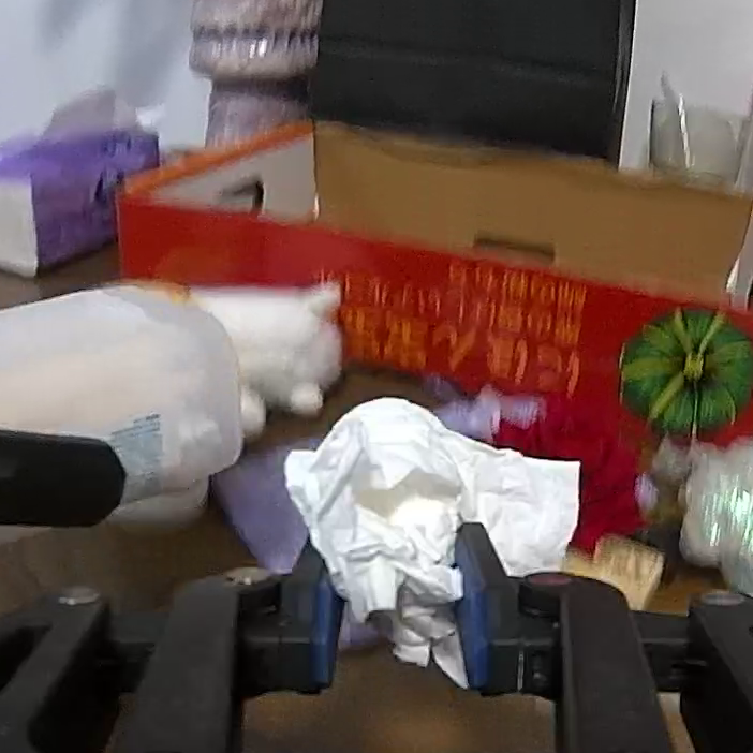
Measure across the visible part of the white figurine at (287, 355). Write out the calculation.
Physical span ≈ 5.6 cm
Edge pixels: (263, 289), (309, 415)
Span in pixels = sqrt((309 - 263)^2 + (415 - 289)^2) = 134 px
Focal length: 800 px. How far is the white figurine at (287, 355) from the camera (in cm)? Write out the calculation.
Depth = focal length * physical span / span in pixels = 800 * 5.6 / 134 = 33.4 cm
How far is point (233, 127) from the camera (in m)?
0.710
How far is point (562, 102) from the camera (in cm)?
57.8
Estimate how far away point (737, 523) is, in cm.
23.0
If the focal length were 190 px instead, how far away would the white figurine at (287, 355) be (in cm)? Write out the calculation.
Depth = focal length * physical span / span in pixels = 190 * 5.6 / 134 = 7.9 cm
